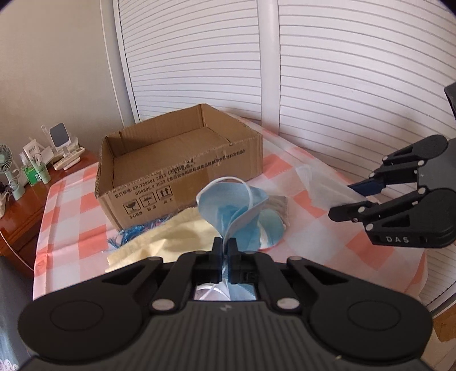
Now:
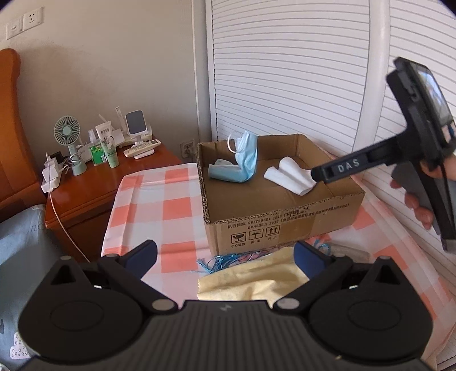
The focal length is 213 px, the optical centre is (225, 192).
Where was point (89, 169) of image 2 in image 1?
[27, 191]
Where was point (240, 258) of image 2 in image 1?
[145, 229]
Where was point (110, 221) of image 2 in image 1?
[41, 228]
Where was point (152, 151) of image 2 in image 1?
[79, 159]
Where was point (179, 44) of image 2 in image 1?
[93, 52]
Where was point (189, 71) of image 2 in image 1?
[106, 75]
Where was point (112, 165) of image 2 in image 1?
[45, 182]
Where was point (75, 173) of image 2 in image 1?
[16, 198]
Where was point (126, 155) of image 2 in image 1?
[55, 168]
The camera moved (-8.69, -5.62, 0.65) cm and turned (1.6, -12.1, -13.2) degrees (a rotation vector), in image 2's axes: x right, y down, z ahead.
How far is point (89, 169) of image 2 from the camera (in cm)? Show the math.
In image 1: (27, 191)
Lens distortion: too large to triangulate
Depth ≈ 64.9 cm
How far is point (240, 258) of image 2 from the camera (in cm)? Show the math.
In image 1: (145, 229)
Lens distortion: too large to triangulate
Depth ≈ 29.7 cm
